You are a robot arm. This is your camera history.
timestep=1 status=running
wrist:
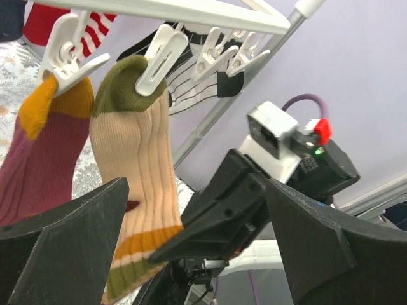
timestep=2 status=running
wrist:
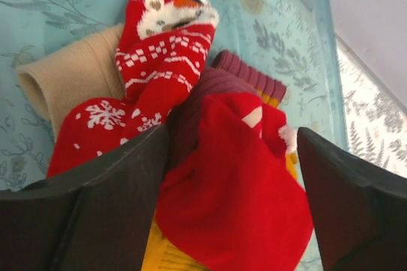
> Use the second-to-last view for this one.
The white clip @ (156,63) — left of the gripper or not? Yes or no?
yes
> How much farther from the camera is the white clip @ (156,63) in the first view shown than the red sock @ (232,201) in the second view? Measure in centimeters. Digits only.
2.8
